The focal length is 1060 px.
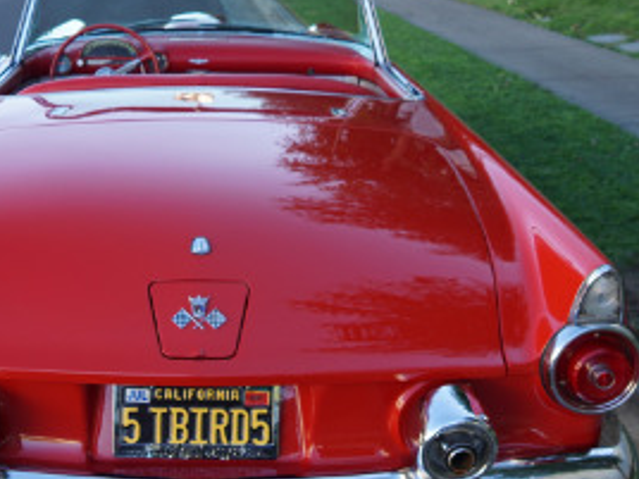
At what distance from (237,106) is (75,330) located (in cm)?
125

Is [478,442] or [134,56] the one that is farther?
[134,56]

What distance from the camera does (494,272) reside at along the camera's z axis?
2485 millimetres

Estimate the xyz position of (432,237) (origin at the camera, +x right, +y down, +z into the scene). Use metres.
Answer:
(0.26, 0.00, 2.56)

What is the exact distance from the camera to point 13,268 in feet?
7.67

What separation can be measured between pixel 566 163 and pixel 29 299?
4.74 metres

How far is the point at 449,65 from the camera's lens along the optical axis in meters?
10.3

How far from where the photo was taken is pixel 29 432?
7.48 feet

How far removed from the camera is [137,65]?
3915 mm

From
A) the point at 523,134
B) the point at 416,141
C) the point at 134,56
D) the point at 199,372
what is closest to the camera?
the point at 199,372

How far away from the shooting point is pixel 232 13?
192 inches

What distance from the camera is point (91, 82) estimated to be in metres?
3.53

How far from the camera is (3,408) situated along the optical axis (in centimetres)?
226

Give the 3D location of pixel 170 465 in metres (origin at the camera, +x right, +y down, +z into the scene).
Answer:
(-0.33, 0.50, 2.30)

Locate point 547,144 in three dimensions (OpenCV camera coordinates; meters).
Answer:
(1.43, -0.60, 7.00)

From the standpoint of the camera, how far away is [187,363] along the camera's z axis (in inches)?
87.0

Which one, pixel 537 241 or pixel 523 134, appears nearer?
pixel 537 241

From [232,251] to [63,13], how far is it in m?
2.36

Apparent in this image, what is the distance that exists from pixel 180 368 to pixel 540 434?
33.4 inches

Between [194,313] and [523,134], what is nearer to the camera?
[194,313]

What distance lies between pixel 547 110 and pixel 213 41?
14.8 feet

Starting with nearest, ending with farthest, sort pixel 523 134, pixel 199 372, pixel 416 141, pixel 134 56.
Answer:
pixel 199 372 < pixel 416 141 < pixel 134 56 < pixel 523 134

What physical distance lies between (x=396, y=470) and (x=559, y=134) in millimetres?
5267
